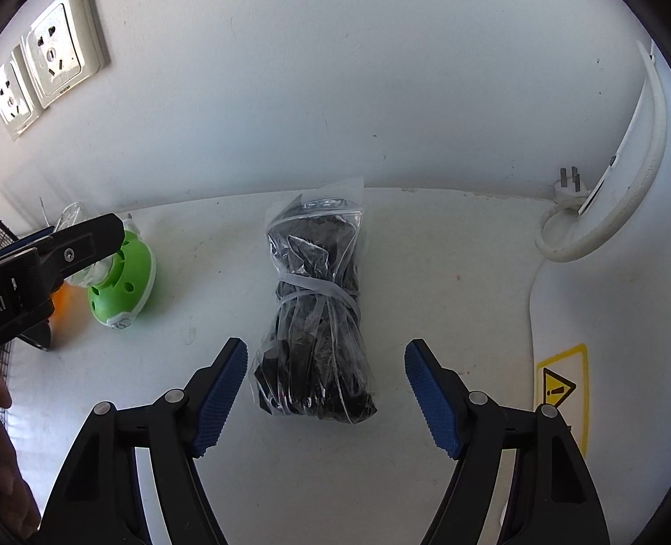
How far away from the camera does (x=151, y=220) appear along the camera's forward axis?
0.623 ft

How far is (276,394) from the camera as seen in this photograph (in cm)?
9.6

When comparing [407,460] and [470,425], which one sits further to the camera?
[407,460]

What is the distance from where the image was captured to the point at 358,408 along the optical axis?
0.09m

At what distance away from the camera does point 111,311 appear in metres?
0.12

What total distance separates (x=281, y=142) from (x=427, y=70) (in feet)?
0.35

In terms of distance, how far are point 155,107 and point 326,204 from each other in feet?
0.47

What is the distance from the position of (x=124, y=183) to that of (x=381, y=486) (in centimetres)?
29.6

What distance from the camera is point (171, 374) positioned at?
0.13 m

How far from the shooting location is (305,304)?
0.362 ft

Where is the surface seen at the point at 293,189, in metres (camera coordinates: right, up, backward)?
(-0.033, 0.065, -0.205)

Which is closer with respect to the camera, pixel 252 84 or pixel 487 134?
pixel 252 84

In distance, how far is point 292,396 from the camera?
0.09 metres

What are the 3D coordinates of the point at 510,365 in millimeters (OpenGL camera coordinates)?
(104, -54, -128)

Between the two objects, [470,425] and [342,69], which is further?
[342,69]

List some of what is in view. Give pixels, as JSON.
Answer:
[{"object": "yellow warning sticker", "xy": [561, 389]}]

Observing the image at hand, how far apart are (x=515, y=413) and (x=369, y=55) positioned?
179 mm

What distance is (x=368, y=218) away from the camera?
180mm
